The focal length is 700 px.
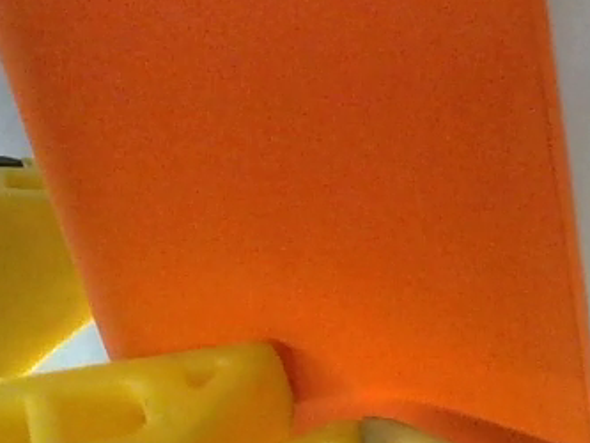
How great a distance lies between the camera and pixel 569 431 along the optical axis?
0.276 feet

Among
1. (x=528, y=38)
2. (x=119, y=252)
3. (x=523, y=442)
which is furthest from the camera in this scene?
(x=119, y=252)

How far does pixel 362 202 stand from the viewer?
0.089m

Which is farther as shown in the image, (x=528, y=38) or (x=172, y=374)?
(x=172, y=374)

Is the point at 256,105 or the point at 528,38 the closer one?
the point at 528,38

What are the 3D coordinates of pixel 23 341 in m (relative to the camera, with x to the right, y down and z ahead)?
(-0.062, 0.027, 0.165)

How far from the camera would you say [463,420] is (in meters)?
0.095

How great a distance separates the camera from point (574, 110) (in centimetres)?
6.8

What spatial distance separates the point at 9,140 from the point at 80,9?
0.404 ft

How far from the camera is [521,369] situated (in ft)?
0.280

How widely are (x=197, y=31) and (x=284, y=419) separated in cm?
5.6

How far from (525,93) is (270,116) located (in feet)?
0.110

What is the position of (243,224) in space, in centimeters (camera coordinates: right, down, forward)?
(-0.7, 0.0, 9.9)

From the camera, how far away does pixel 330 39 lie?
0.083 metres

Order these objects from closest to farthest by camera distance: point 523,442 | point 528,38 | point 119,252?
point 528,38, point 523,442, point 119,252

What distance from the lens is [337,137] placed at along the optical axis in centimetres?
8.8

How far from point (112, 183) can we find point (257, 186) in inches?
0.98

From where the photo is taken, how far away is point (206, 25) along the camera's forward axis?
0.090 m

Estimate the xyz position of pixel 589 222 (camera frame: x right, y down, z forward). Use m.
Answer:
(0.031, 0.000, 0.072)

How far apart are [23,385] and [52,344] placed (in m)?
0.084

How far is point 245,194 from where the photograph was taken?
0.319ft

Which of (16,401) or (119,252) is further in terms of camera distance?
(119,252)

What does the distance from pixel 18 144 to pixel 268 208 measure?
13.3cm
